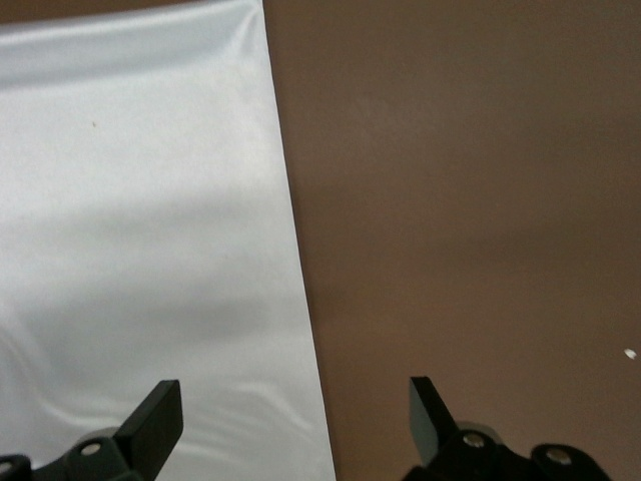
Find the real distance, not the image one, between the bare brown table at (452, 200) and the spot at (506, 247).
~6.7 cm
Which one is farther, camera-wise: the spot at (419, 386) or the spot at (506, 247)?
The spot at (506, 247)
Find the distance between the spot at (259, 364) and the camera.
~35.9 cm
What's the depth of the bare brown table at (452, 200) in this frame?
~33.8 cm
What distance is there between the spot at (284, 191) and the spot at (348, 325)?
~13.4 cm
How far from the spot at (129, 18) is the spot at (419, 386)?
~33.1 cm
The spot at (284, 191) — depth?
~32.9 cm
